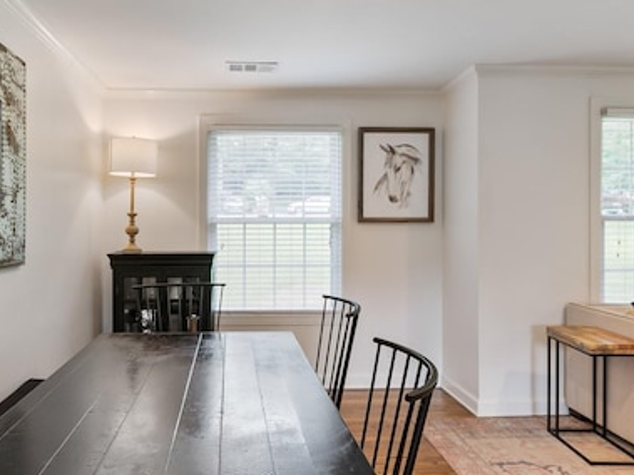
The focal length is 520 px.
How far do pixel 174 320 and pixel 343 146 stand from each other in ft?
6.26

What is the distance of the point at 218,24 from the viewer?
2819 millimetres

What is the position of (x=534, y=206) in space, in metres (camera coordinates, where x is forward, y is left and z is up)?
(3.87, -1.48, 0.21)

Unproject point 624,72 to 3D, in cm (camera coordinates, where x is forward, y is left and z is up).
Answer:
(398, -210, 114)

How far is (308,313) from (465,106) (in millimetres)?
1936

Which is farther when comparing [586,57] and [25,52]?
[586,57]

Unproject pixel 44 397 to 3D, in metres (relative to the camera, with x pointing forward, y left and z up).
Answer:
(1.53, 0.86, -0.50)

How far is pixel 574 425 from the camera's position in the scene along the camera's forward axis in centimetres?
371

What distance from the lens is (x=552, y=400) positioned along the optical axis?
3.88 m

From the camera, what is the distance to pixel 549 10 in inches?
114

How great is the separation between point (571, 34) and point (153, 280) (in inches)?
117

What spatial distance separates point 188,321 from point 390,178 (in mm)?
1962

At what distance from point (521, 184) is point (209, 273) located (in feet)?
7.35

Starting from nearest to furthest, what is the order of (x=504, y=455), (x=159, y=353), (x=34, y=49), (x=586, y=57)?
1. (x=159, y=353)
2. (x=34, y=49)
3. (x=504, y=455)
4. (x=586, y=57)

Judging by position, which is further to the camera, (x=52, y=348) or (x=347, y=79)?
(x=347, y=79)

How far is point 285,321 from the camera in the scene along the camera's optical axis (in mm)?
4174

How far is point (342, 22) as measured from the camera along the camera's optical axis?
9.47 feet

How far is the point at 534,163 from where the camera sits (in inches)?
152

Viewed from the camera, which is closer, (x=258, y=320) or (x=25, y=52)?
(x=25, y=52)

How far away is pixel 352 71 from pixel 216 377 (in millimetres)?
2621

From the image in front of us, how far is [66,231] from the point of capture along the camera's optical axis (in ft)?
10.3

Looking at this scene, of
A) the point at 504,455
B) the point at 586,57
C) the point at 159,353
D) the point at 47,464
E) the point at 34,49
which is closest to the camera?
the point at 47,464

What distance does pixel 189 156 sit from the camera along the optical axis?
13.3 ft
